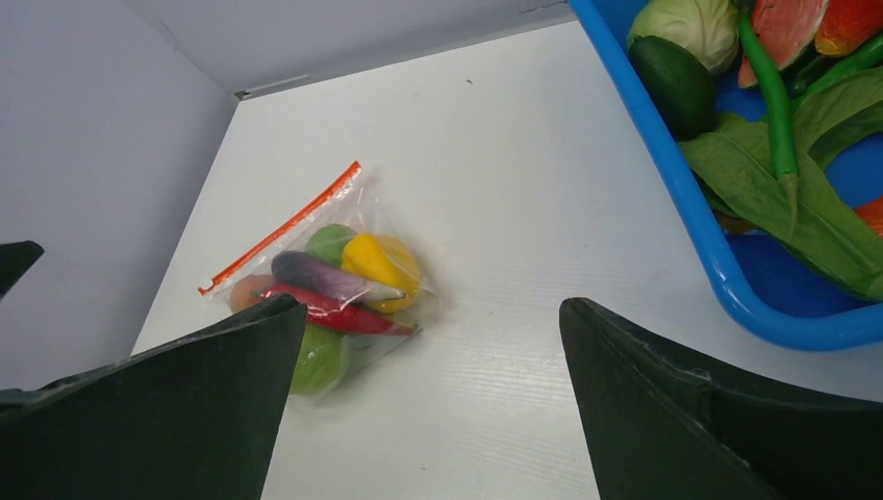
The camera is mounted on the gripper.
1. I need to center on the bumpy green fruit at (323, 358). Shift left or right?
It's left for the bumpy green fruit at (323, 358).
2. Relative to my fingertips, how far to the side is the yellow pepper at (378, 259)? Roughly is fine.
Probably 60 mm to the left.
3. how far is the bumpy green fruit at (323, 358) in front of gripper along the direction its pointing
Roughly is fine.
128 mm.
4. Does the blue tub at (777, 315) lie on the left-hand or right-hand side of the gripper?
Confirmed: right.
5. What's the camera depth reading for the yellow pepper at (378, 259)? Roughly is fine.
Close to 471 mm.
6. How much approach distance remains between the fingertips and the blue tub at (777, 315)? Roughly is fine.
Roughly 49 mm ahead of the tips.
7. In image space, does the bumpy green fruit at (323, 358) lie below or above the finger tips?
The bumpy green fruit at (323, 358) appears below the finger tips in the photo.
